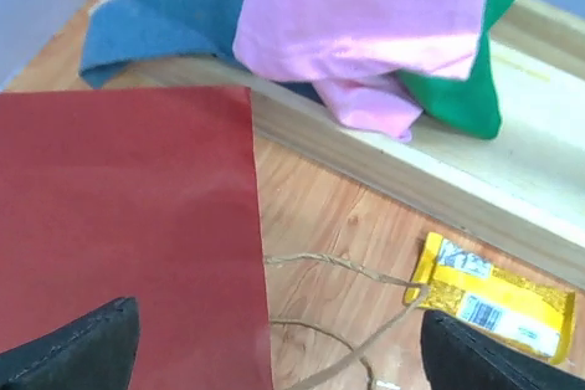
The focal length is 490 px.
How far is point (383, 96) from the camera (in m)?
0.38
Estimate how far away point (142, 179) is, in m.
0.26
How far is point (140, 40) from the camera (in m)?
0.40
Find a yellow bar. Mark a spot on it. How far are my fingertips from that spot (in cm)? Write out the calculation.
Where the fingertips would meet: pixel (277, 313), depth ~ 14.9 cm
Yellow bar: pixel (496, 304), depth ~ 37.3 cm
Ahead = object depth - fingertip depth = 37.3 - 14.9 = 22.4 cm
Right of the fingertips ~ 16.8 cm
Down from the fingertips ~ 2.2 cm
Total distance = sqrt(ahead**2 + right**2 + down**2) = sqrt(22.4**2 + 16.8**2 + 2.2**2) = 28.1 cm
